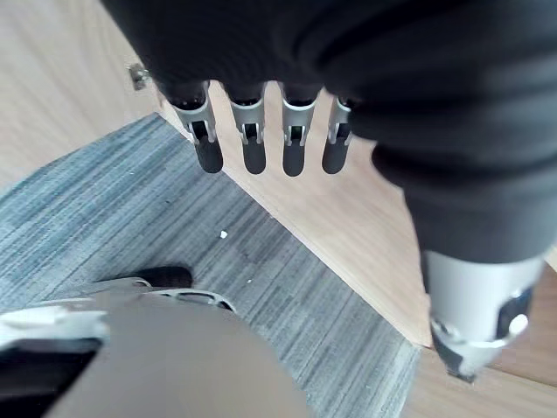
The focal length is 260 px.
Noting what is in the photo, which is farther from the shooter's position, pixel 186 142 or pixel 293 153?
pixel 186 142

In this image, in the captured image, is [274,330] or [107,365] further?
[274,330]

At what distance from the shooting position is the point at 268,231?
0.641 metres

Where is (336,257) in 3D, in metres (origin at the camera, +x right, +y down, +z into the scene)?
(0.137, 0.114, 0.617)

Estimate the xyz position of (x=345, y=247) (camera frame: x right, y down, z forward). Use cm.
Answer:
(15.9, 9.1, 61.5)

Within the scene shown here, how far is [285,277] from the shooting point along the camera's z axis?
626 millimetres

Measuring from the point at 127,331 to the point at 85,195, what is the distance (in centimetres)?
56.3

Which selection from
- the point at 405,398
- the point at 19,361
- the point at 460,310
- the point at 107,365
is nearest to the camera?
the point at 460,310

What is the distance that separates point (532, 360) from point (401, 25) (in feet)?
2.067

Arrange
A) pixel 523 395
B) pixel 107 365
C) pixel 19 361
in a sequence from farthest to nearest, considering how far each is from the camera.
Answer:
pixel 523 395, pixel 19 361, pixel 107 365

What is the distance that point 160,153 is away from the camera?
61.8cm

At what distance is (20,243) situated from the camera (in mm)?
510

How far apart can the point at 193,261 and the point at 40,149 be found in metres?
0.329

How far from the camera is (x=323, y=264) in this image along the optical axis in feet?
2.161

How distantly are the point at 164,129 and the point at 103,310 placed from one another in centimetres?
58.3

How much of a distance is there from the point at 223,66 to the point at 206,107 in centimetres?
5.3

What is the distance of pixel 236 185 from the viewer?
2.124ft

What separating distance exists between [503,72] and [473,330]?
0.052 m

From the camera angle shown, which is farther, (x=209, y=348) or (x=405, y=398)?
(x=405, y=398)

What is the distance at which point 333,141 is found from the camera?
14.0 cm

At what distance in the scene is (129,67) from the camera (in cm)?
44.3

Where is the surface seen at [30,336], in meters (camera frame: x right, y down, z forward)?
(-0.111, 0.057, 0.120)

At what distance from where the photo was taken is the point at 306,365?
589 mm
